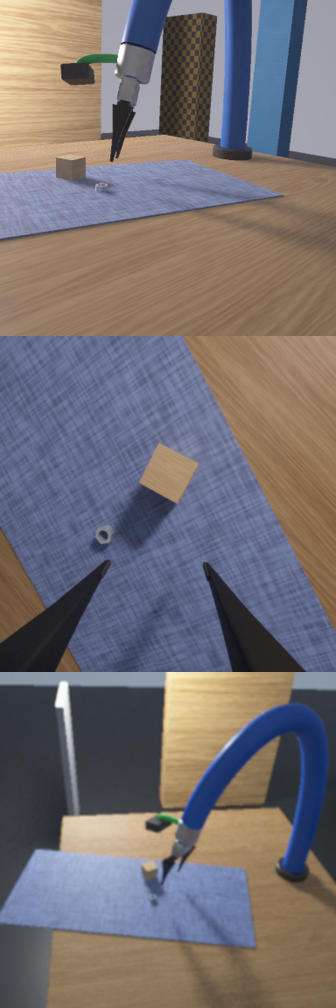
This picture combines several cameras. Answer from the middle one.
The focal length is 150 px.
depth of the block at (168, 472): 4.5 in.
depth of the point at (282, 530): 5.4 in.
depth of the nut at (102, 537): 6.3 in.
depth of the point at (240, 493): 5.5 in.
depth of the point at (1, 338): 6.3 in.
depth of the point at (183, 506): 5.9 in.
